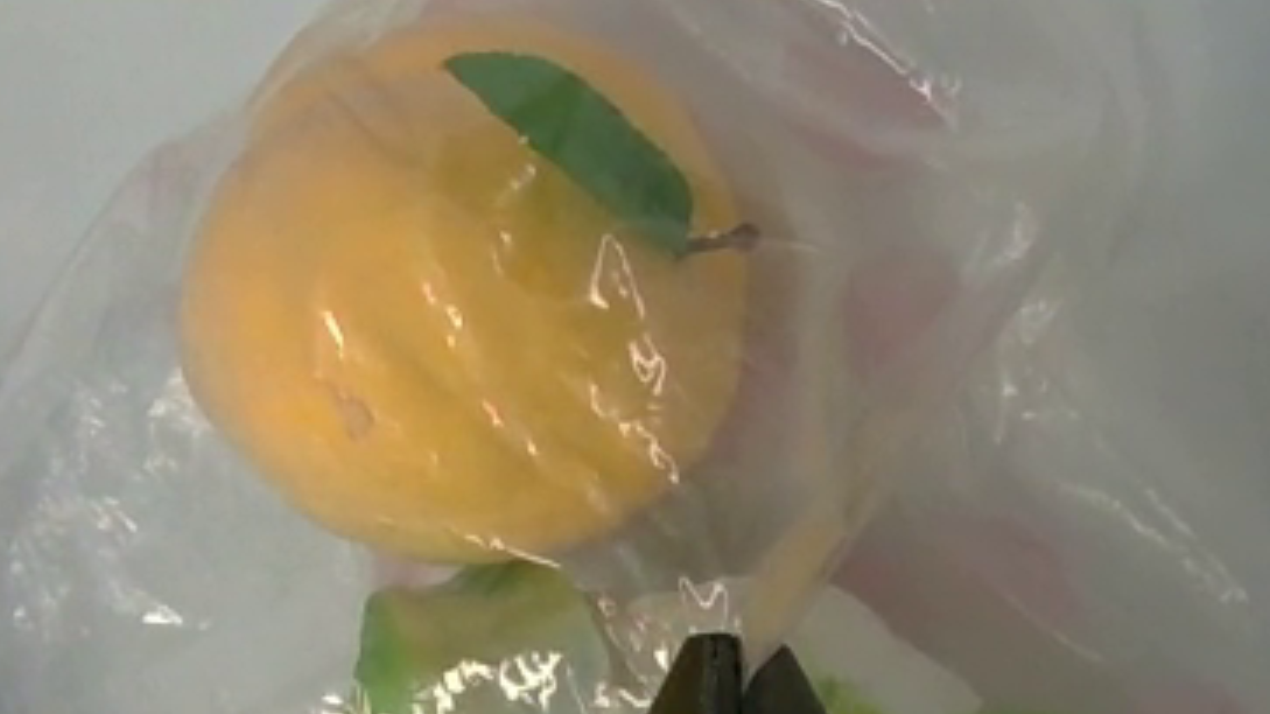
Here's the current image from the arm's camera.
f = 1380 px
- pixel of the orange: [474, 306]
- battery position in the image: Not found
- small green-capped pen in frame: False
